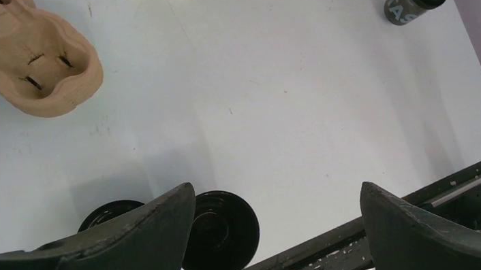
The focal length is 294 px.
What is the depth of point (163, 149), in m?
0.43
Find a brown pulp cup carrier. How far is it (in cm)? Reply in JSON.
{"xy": [37, 72], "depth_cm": 36.0}
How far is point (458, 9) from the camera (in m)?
0.78
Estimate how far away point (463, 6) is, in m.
0.76
